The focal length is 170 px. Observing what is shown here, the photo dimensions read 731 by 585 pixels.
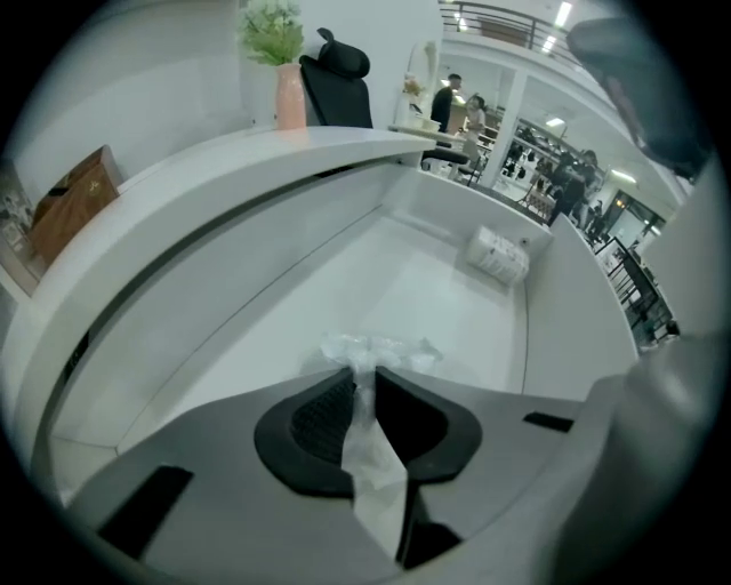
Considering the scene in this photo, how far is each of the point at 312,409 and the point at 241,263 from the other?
0.13 meters

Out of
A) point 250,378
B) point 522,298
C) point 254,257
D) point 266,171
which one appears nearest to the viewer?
point 266,171

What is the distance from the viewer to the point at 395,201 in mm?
283

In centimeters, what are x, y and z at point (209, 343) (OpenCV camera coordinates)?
(-14.5, 5.1, 12.6)

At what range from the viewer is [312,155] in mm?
79

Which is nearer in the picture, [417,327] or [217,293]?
[217,293]

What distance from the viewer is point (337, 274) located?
19.0 cm

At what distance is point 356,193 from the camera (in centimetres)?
22.0

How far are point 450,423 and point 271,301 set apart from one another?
171 mm

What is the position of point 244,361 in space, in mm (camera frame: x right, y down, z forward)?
(-101, 62, 124)

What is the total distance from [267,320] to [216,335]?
55 millimetres

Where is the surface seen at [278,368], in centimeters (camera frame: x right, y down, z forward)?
(-7.0, 6.5, 12.5)

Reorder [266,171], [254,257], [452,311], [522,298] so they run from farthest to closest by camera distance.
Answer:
[522,298] → [452,311] → [254,257] → [266,171]

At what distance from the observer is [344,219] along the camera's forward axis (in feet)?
0.75

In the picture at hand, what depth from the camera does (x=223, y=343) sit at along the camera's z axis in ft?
0.42

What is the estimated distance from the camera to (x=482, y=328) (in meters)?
0.16

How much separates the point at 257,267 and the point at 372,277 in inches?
4.71

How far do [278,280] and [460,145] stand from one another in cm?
206.0

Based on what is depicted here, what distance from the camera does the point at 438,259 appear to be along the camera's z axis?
8.68 inches

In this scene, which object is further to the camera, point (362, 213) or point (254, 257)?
point (362, 213)

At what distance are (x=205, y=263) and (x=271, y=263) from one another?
0.07 m

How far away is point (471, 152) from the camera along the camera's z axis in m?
1.54
